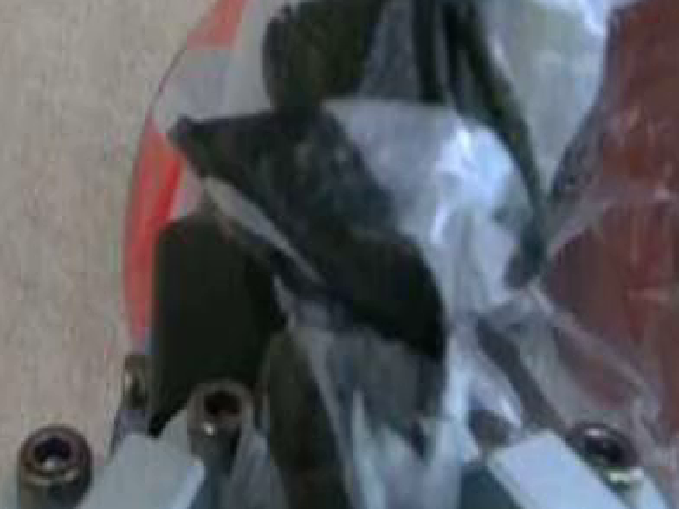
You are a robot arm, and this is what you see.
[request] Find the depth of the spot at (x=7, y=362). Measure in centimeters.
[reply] Around 42.2 centimeters
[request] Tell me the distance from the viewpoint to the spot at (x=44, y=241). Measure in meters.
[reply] Around 0.439 meters
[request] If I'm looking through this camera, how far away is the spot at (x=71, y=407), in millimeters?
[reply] Around 438 millimeters
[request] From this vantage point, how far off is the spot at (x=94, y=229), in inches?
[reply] Around 17.9 inches
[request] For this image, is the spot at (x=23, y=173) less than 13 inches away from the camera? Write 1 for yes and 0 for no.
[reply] 0
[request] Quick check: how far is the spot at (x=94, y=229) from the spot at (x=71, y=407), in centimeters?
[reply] Around 7.5 centimeters
